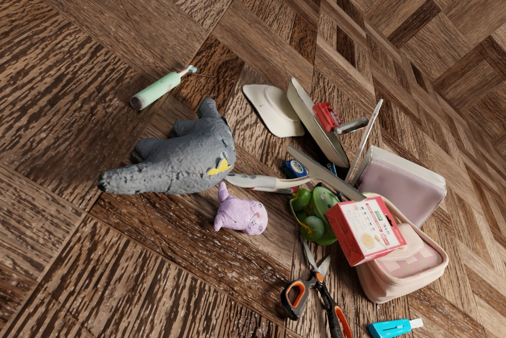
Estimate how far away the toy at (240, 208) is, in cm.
71.7
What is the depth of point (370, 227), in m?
0.80
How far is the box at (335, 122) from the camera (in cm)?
109.4
